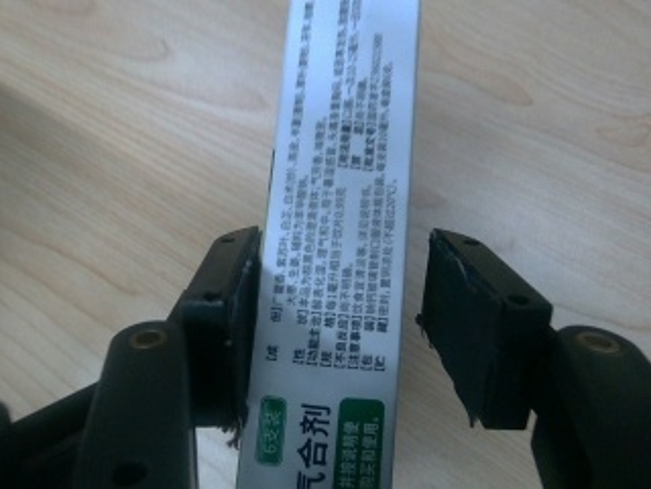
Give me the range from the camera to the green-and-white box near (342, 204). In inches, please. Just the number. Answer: 3.3
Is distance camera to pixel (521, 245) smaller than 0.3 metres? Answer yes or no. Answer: yes
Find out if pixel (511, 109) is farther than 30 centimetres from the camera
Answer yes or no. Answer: no
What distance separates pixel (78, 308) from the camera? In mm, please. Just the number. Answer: 170
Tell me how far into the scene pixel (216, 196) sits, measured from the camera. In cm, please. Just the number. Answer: 17.9
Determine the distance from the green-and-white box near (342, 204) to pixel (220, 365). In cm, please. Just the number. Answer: 3.6
